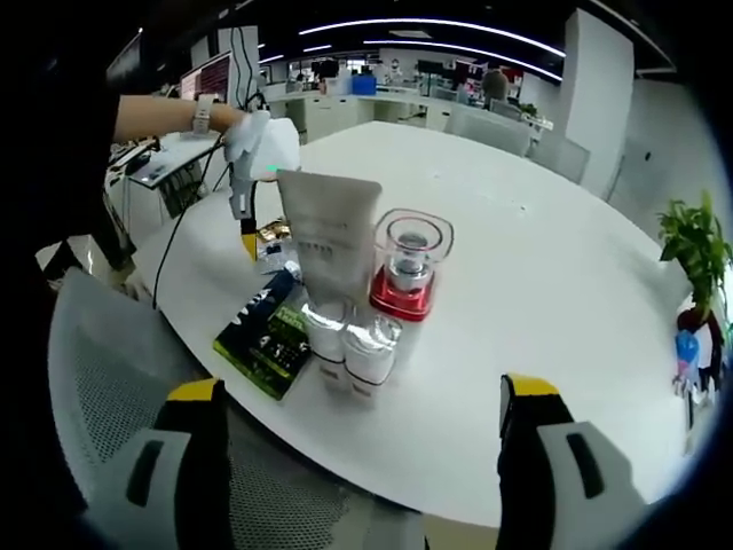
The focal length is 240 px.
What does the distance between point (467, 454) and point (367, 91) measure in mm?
3039

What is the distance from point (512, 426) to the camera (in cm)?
6.1

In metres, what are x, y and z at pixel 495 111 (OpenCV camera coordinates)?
(1.815, -2.251, 2.405)

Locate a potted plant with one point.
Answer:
(693,246)

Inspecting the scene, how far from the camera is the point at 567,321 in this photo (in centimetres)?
25.6

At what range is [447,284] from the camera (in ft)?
1.00

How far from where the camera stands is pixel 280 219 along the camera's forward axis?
0.41 m

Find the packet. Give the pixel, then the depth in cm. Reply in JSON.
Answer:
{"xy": [269, 332], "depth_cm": 25.2}

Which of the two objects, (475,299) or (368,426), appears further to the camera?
(475,299)

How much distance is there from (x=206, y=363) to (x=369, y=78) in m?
3.00

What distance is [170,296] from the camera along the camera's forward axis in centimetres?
28.4

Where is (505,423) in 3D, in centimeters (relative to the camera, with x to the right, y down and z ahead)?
(5.7, 6.0, 7.1)

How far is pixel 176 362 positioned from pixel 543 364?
1.487 ft

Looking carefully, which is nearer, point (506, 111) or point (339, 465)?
point (339, 465)

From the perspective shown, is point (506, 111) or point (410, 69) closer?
point (506, 111)

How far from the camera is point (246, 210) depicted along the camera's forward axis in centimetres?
27.3

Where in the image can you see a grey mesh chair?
[103, 390]

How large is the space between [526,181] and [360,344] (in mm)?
766

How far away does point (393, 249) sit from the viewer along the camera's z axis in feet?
0.38

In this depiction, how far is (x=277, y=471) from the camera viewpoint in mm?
157
